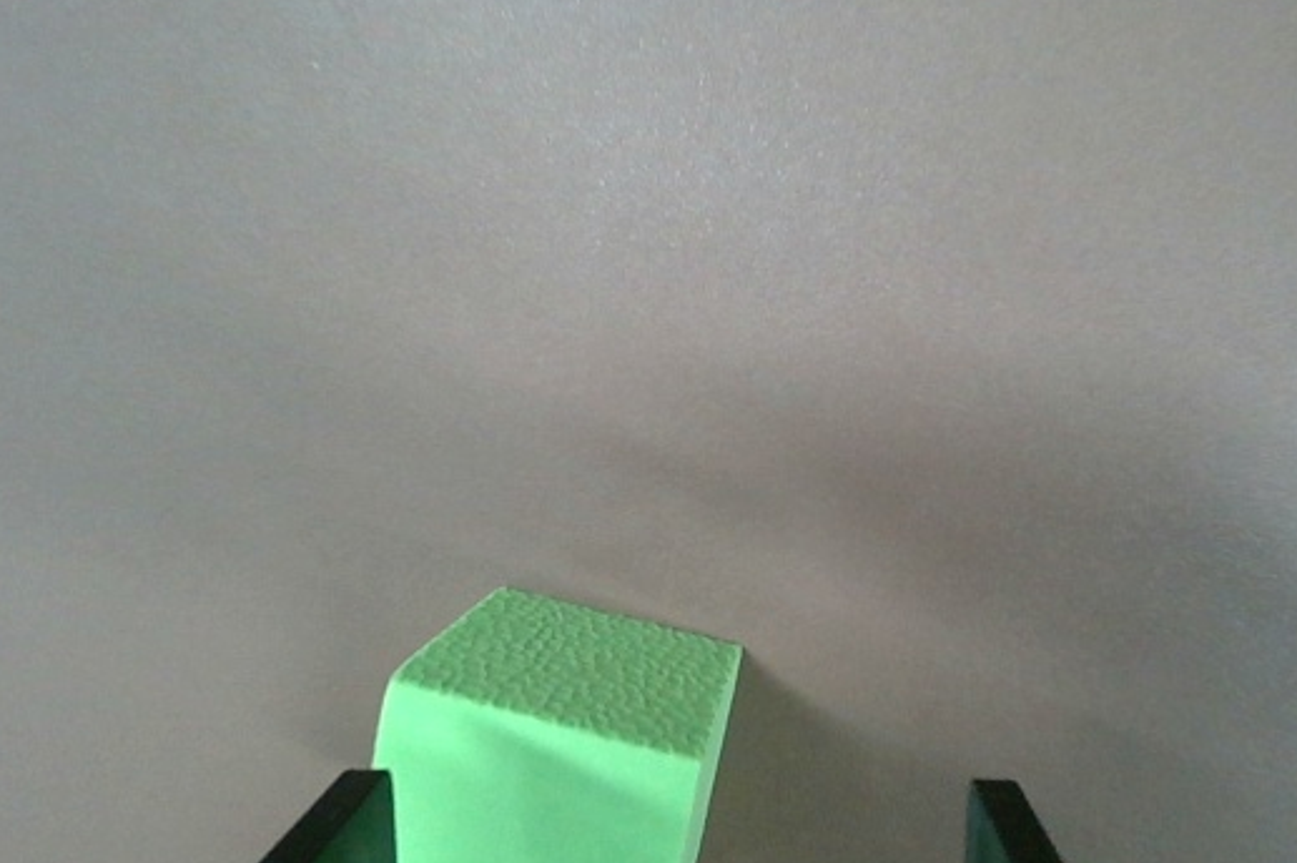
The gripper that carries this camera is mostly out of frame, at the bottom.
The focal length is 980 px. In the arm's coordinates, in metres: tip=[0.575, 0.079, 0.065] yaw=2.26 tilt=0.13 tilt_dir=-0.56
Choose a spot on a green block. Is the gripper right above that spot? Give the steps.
Green block: at (548, 816)
Going straight down, the gripper lands at: (683, 823)
Offset right in the picture ≈ -0.024 m
Offset up in the picture ≈ 0.001 m
Picture right, in the arm's axes = (cos(yaw), sin(yaw)) = (cos(2.26), sin(2.26)) = (-0.636, 0.772)
Picture up, in the arm's axes = (-sin(yaw), cos(yaw)) = (-0.772, -0.636)
Move = offset right × picture right + offset up × picture up = -0.024 × (-0.636, 0.772) + 0.001 × (-0.772, -0.636) = (0.014, -0.019) m
Target = tip + move = (0.575, 0.079) + (0.014, -0.019) = (0.589, 0.060) m
Length of the move = √(0.014² + (-0.019)²) = 0.024 m
Lined up (within 0.02 m)? 0.024 ≥ 0.02, so no
